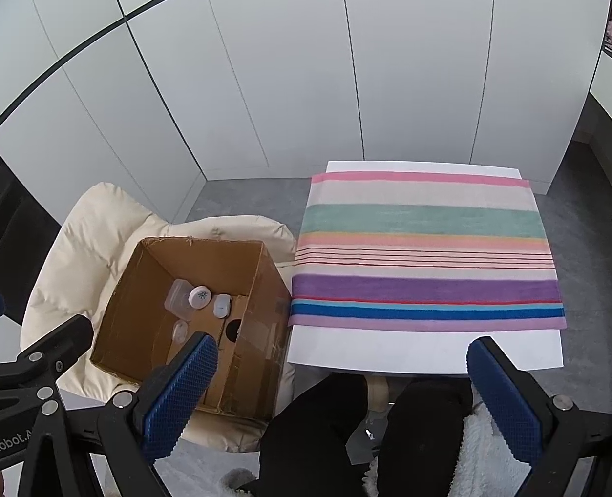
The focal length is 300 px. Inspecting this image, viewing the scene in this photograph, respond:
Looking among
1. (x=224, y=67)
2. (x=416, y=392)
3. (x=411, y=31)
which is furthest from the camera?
(x=224, y=67)

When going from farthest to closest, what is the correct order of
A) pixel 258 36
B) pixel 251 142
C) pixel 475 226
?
pixel 251 142 → pixel 258 36 → pixel 475 226

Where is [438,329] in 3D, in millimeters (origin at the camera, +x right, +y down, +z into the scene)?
(241, 150, 501)

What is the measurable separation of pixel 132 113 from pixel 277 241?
38.00 inches

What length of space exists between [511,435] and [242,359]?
0.38m

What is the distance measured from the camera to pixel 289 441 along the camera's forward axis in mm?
410

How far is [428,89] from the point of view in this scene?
0.90 m

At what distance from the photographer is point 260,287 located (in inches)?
18.21

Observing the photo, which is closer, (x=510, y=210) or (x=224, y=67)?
(x=510, y=210)

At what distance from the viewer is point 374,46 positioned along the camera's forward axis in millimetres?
818

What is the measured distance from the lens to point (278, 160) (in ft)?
4.57

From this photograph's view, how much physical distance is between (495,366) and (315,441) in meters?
0.43

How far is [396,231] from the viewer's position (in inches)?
25.06

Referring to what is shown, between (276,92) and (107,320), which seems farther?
(276,92)

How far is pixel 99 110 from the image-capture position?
2.861 feet

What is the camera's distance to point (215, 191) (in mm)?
1561

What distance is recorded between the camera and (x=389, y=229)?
643mm

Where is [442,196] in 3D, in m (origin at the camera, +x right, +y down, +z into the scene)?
(0.326, -0.128, 0.663)

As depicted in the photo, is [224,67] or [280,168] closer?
[224,67]

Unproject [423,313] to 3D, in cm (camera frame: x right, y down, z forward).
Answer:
(21.9, 12.2, 52.5)

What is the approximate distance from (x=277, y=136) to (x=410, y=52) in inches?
26.44

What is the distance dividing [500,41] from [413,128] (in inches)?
19.71

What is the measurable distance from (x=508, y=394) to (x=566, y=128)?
51.18 inches
